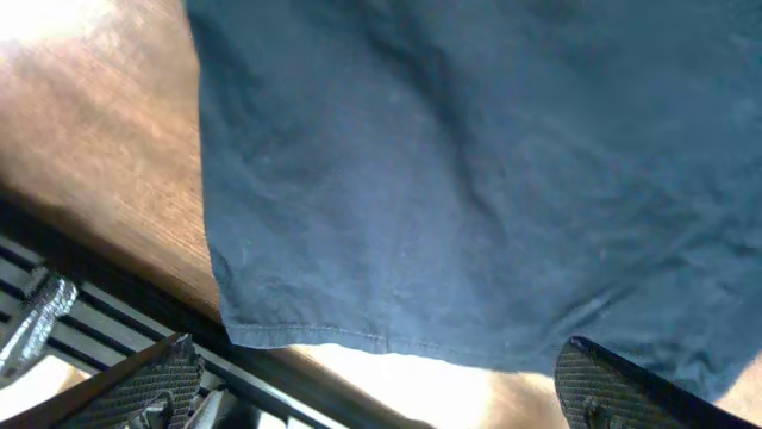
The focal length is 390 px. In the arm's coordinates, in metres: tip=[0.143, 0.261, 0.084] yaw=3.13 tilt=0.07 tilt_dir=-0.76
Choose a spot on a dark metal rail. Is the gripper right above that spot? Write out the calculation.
Dark metal rail: pixel (70, 322)
Where the gripper would land: (389, 213)
Gap right in the picture ≈ -0.166 m
Gap up in the picture ≈ -0.061 m
Picture right, in the arm's axes = (cos(yaw), sin(yaw)) = (cos(3.13), sin(3.13)) = (-1.000, 0.012)
Picture up, in the arm's axes = (-sin(yaw), cos(yaw)) = (-0.012, -1.000)
Move = gap right × picture right + gap up × picture up = -0.166 × (-1.000, 0.012) + (-0.061) × (-0.012, -1.000) = (0.167, 0.059) m
New position = tip + move = (0.143, 0.261) + (0.167, 0.059) = (0.310, 0.320) m
Length of the move = √(0.167² + 0.059²) = 0.177 m
Lined up (within 0.02 m)? 0.177 ≥ 0.02, so no
